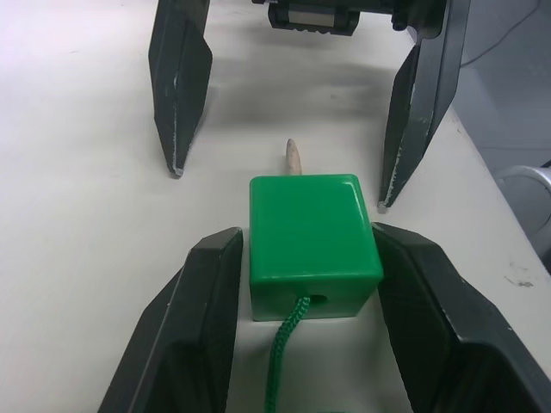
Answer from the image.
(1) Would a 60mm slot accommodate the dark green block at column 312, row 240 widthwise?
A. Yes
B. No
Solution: A
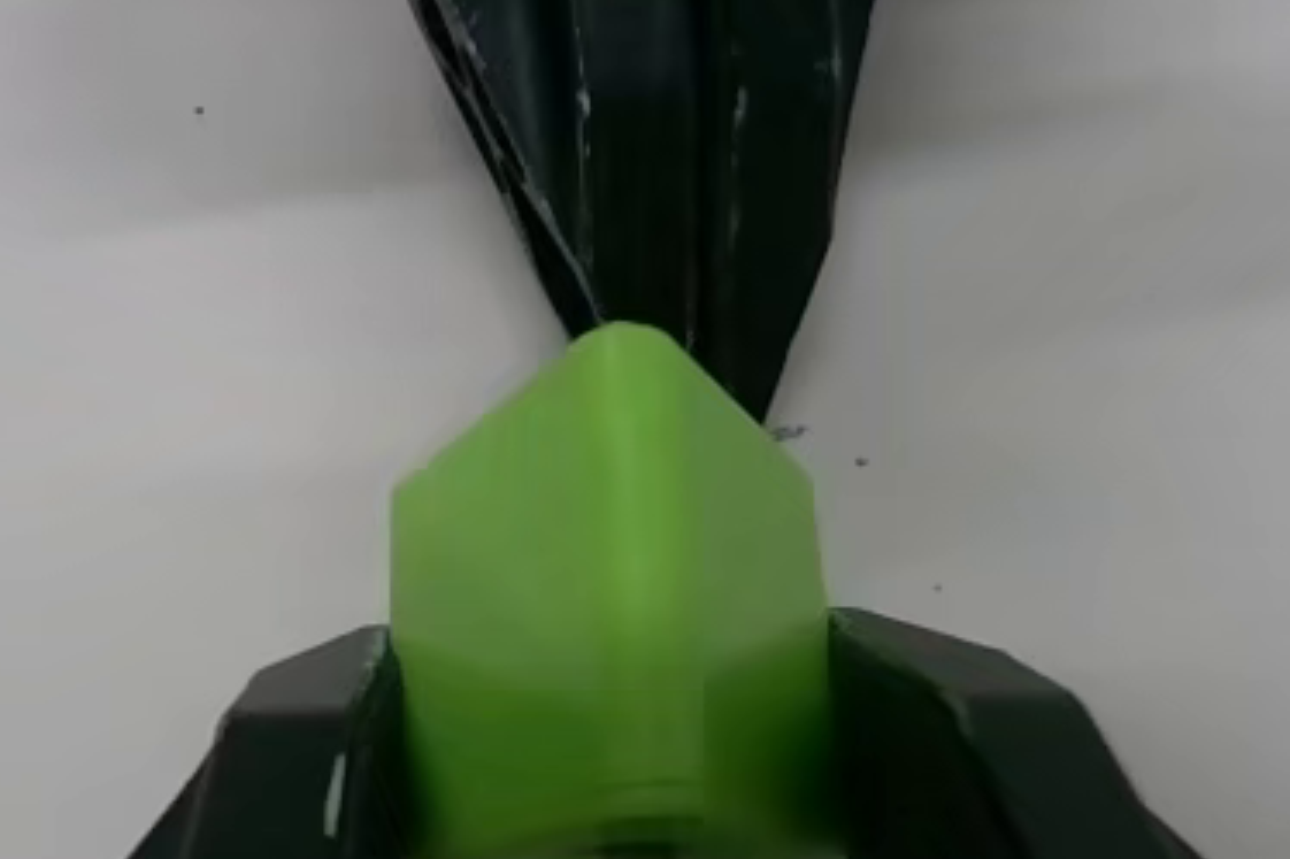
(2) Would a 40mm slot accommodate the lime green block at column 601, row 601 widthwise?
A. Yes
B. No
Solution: A
